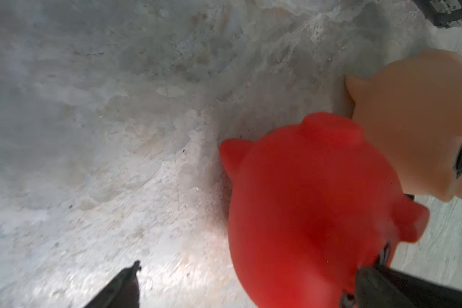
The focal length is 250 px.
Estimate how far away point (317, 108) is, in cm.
24.3
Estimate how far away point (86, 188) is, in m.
0.146
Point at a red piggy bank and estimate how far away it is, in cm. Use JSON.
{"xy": [323, 211], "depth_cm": 12.1}
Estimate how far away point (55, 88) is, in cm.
13.5
